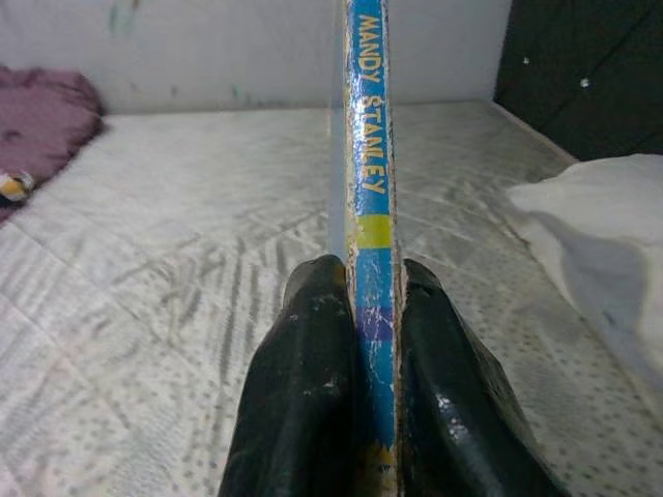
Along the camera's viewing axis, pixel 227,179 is 92 cm out.
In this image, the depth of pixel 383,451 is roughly 7 cm.
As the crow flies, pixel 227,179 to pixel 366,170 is 88 cm.
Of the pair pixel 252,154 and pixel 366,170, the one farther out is pixel 252,154.
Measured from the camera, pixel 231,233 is 75 cm away.
